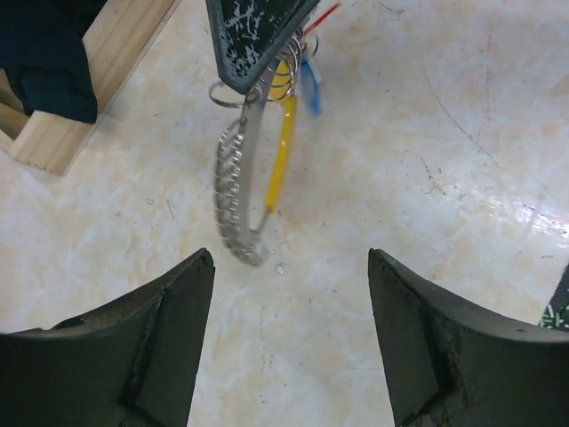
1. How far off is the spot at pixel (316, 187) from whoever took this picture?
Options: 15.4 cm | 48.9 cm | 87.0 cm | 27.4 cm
27.4 cm
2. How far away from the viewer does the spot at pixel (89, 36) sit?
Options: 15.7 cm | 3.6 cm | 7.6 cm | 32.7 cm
32.7 cm
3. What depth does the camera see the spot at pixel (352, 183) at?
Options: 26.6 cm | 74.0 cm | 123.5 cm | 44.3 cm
26.6 cm
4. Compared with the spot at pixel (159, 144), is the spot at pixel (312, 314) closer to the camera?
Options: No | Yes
Yes
